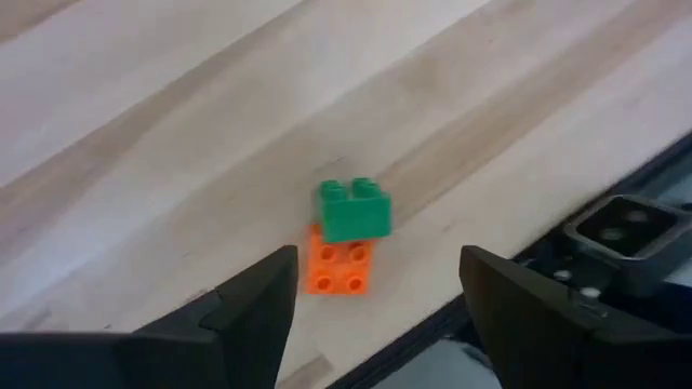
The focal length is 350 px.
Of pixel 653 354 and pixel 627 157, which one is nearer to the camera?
pixel 653 354

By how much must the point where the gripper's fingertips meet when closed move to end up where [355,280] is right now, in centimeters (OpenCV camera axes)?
(-0.7, 2.2, 6.7)

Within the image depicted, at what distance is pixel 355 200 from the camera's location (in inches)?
6.24

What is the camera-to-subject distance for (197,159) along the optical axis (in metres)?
0.167

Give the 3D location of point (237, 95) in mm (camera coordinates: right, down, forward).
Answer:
(-53, -48, 165)

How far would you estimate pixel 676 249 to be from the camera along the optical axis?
17.6cm

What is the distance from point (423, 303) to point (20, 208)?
8.32 inches

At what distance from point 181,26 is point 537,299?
169 mm

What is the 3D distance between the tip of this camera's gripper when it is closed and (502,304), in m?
0.038

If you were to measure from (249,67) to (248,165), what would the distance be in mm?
46

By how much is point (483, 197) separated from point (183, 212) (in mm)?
166

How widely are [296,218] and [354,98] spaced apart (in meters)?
0.069

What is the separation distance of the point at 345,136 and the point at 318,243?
0.186 feet

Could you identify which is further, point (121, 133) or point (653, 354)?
point (121, 133)

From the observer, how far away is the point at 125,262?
171 mm

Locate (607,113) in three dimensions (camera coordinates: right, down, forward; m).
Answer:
(0.159, -0.052, 0.213)

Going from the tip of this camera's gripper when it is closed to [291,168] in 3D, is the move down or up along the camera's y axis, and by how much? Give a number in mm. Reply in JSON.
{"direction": "up", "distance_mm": 34}

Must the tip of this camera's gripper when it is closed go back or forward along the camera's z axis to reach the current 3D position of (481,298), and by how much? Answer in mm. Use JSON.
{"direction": "back", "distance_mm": 18}

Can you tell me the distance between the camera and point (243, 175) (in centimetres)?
17.4

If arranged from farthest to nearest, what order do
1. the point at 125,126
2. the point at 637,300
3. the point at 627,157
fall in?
the point at 627,157
the point at 637,300
the point at 125,126

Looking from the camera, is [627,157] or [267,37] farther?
[627,157]

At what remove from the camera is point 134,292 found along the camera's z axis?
17.6cm

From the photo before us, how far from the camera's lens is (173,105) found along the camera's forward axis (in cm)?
15.9

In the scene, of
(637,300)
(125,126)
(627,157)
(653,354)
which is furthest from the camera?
(627,157)

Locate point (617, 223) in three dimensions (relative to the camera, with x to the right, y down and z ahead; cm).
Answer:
(15.2, 1.4, 19.6)

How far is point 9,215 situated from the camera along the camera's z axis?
155 mm

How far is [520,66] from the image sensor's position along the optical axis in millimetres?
193
